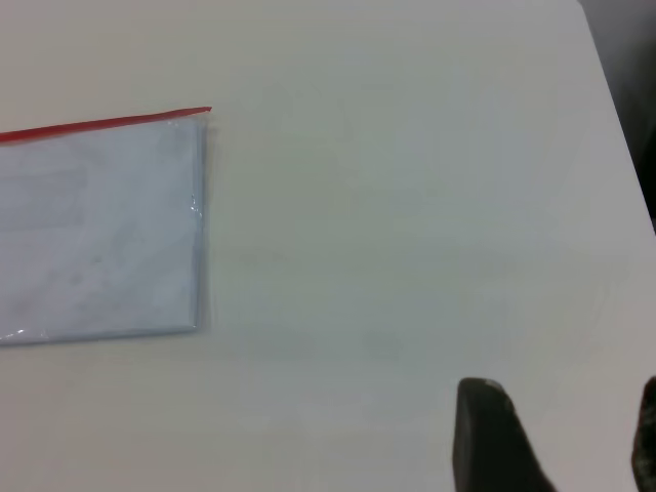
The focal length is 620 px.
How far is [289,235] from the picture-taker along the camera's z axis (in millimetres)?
552

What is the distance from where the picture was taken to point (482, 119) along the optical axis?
2.003 ft

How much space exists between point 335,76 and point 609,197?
0.29 m

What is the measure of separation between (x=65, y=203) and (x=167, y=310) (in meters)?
0.15

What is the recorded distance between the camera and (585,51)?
655 millimetres

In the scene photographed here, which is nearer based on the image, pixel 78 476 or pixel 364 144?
pixel 78 476

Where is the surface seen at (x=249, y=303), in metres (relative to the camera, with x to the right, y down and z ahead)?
(-0.061, 0.044, 0.519)

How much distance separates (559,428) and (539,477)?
16.19 inches

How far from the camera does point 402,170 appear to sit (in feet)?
1.91

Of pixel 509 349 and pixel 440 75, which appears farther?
pixel 440 75

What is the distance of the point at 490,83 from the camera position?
635mm

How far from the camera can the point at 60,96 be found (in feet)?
2.12

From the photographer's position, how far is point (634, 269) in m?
0.52

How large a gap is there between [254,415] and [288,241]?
0.15 m

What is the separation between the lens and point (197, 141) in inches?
24.00

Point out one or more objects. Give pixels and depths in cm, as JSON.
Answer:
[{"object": "bag", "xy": [113, 226], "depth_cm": 56.2}]

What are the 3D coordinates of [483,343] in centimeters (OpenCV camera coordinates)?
(12.7, 7.3, 49.5)
